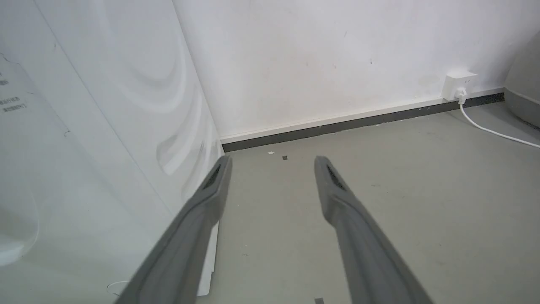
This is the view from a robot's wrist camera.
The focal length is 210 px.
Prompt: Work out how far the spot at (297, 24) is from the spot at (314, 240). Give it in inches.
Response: 23.5 inches

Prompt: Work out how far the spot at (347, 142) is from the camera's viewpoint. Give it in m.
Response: 0.772 meters

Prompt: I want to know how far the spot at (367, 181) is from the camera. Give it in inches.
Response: 24.4 inches

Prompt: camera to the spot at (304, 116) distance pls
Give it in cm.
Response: 77.5 centimeters

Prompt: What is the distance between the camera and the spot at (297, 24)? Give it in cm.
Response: 60.1 centimeters

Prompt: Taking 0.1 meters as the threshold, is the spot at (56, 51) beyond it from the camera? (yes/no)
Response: yes

